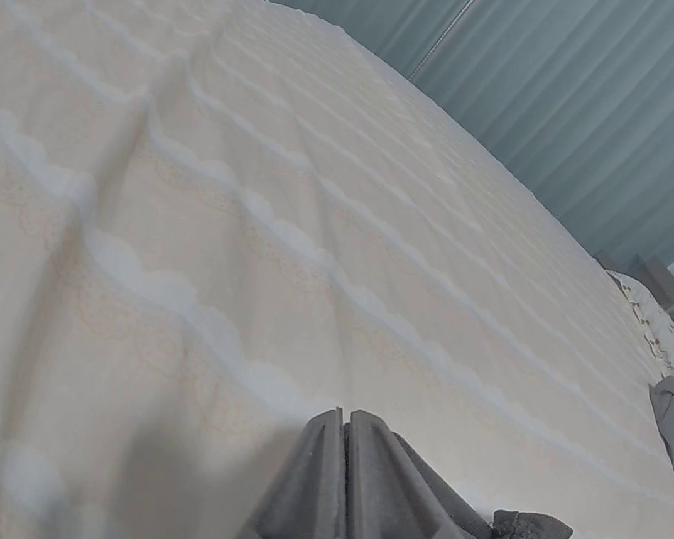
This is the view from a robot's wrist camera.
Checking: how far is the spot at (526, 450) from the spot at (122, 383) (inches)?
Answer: Roughly 9.1 in.
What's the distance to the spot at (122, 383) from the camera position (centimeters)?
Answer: Roughly 8.9 cm.
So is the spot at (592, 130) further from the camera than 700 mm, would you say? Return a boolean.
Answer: True
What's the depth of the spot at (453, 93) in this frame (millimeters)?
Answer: Roughly 1268 mm.
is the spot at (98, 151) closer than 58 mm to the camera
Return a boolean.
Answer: False
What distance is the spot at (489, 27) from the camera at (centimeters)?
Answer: Roughly 106.5 cm.
